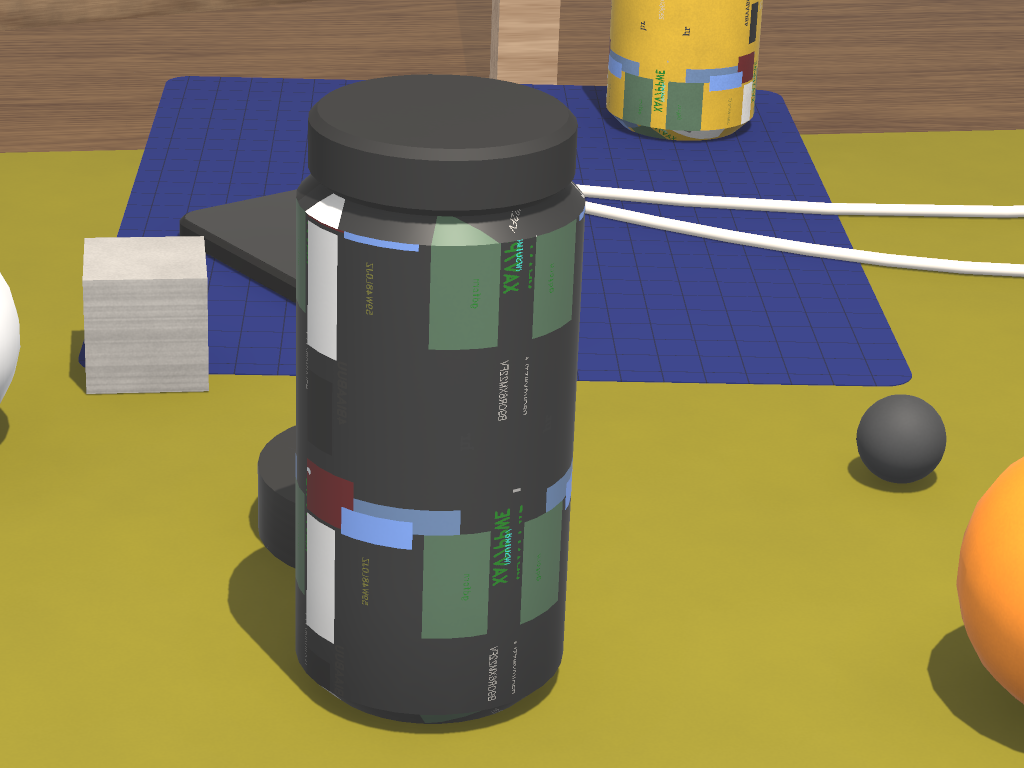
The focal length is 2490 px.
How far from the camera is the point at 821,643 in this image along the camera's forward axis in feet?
2.037

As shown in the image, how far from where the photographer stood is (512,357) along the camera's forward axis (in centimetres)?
54.1

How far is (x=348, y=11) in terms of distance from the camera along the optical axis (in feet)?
15.259

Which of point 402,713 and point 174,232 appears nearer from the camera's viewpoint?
point 402,713

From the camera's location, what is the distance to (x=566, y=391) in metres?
0.560

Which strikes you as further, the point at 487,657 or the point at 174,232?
the point at 174,232

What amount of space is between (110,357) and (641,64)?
1.047 feet

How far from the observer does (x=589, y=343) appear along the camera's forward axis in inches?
31.33

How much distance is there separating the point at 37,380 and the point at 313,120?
0.242m

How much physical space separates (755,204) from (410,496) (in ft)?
1.298

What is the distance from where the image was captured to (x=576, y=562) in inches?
25.85

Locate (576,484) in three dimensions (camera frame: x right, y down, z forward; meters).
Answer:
(0.018, 0.028, 0.700)

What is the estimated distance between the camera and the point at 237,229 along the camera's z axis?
2.813 ft

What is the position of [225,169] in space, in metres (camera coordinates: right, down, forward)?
(-0.108, -0.081, 0.942)

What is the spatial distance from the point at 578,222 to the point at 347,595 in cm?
10.0

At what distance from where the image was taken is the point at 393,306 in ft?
1.747

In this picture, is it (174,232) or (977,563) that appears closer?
(977,563)

